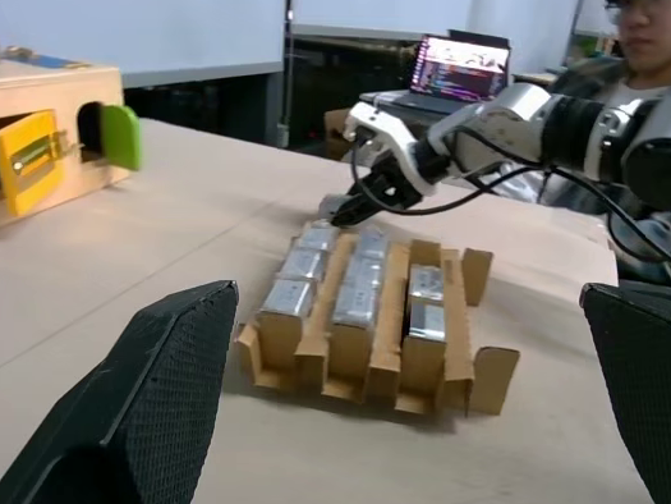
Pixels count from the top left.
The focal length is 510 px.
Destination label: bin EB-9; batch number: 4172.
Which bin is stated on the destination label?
The destination label states bin EB-9.

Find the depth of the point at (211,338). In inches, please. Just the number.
3.5

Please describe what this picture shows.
A robotic arm reaches towards a cardboard holder of silver-topped boxes on a table, with a wooden box with colourful doors to the left and a person and an open computer in the background.

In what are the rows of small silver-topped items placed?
In a cardboard tray

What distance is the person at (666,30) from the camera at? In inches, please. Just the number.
33.0

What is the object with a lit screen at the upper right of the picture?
A laptop

